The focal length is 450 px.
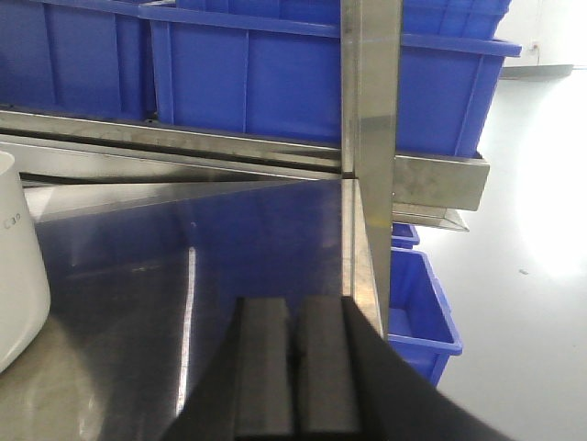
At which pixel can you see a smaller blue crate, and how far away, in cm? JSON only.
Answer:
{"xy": [424, 317], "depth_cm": 107.1}

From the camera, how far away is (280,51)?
0.551 metres

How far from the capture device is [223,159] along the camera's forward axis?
58.6 centimetres

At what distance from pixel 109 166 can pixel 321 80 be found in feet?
0.932

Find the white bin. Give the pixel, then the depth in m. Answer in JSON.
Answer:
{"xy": [16, 262], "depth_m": 0.269}

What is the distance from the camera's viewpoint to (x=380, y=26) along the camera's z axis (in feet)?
1.557

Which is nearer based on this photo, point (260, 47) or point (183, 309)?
point (183, 309)

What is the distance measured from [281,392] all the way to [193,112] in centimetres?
55.7

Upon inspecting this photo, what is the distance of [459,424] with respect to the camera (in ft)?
0.220

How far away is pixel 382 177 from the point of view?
21.57 inches

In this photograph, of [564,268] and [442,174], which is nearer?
[442,174]

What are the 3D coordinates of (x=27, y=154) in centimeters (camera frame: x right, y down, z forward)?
(-32.9, -6.3, 56.7)

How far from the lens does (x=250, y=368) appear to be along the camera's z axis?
3.42 inches

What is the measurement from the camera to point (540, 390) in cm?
117.8

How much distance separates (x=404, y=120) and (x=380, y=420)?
0.508 meters

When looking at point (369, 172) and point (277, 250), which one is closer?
point (277, 250)

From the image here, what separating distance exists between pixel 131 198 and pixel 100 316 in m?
0.217

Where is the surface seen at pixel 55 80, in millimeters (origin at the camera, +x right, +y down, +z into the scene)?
(-337, -177, 648)

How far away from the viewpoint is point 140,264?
1.250 feet
